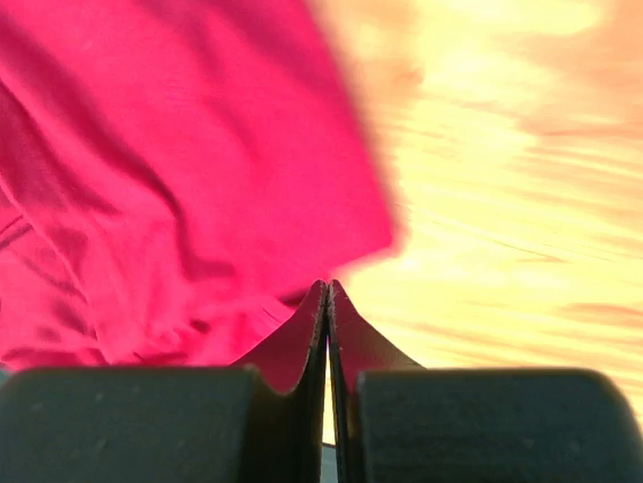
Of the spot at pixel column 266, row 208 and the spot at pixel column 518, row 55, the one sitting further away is the spot at pixel column 266, row 208.
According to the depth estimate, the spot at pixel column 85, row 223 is 10.4 in from the camera.
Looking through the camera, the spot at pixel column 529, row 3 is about 6.8 in away.
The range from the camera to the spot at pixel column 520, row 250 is 8.9 in.
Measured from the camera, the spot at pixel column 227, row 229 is 9.7 in away.
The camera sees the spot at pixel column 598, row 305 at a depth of 9.2 in.
